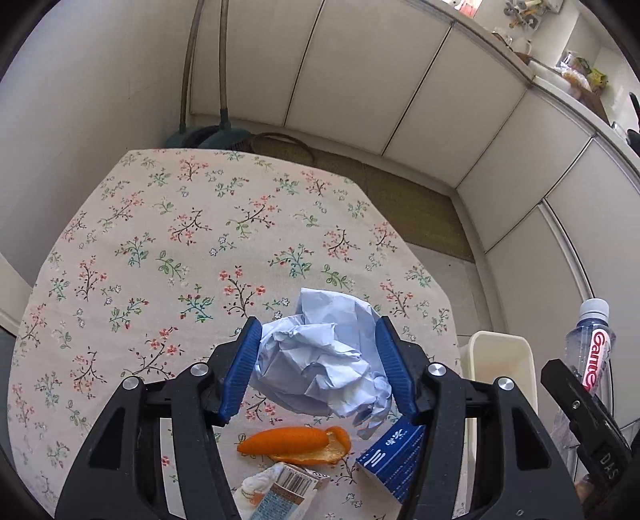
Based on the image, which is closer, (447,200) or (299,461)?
(299,461)

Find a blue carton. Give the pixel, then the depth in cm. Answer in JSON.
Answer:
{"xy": [394, 456], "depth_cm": 17.1}

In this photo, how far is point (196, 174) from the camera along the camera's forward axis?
325 mm

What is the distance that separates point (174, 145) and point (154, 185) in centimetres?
47.3

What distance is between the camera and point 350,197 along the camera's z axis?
406 mm

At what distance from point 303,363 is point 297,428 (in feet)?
0.482

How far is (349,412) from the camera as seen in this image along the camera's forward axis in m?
0.085

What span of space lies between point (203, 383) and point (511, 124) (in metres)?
1.162

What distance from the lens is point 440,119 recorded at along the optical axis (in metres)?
0.752

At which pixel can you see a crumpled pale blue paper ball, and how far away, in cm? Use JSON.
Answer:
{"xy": [320, 360], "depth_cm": 9.2}

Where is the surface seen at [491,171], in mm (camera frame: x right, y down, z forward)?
(707, -372, 784)

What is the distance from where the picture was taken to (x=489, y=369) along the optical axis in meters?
0.427

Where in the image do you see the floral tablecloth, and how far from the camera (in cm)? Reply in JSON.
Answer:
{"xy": [160, 240], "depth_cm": 25.8}

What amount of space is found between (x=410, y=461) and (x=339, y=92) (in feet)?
3.155

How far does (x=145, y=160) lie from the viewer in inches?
12.68

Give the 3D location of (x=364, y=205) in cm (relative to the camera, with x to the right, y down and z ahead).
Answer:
(7.6, -9.5, 41.0)

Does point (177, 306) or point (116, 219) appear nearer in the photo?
point (177, 306)

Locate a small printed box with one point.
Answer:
[284,492]

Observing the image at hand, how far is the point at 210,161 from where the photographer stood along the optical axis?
34.5cm

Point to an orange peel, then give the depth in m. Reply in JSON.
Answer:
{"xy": [296, 442], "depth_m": 0.176}

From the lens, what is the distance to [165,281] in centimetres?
24.1
